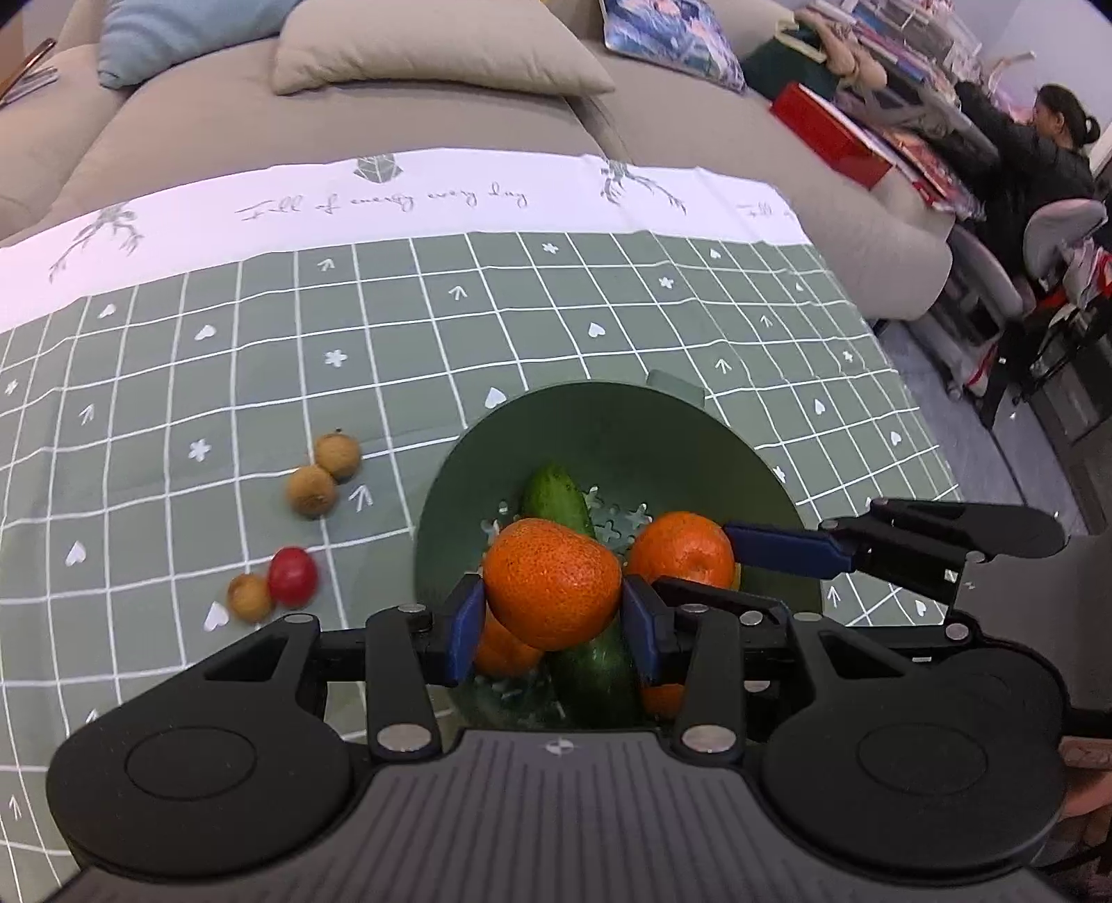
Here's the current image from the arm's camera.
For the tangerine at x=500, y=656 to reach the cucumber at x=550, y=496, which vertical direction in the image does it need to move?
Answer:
Up
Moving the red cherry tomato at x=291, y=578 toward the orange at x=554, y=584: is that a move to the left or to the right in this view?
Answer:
Right
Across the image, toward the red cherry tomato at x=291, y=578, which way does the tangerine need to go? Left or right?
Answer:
Left
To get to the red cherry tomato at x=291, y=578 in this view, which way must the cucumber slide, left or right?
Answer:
Left
